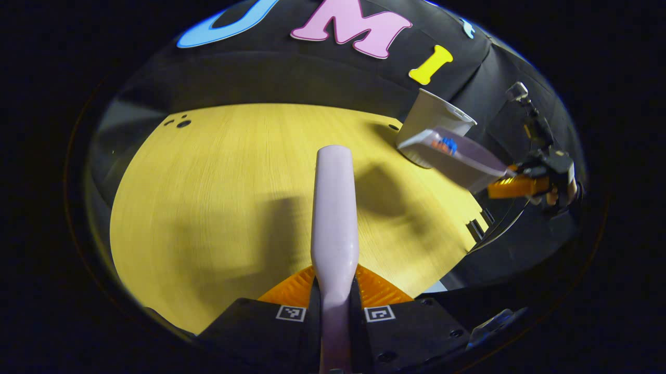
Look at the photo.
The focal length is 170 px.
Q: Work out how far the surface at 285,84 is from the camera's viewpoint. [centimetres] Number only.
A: 42.9
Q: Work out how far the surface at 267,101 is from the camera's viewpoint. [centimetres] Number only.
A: 47.5
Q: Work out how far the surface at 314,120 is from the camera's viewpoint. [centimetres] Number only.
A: 46.5
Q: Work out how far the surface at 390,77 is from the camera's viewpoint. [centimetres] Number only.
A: 46.7
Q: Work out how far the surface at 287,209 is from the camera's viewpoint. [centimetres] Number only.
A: 25.5
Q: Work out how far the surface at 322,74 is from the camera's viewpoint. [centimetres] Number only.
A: 42.3
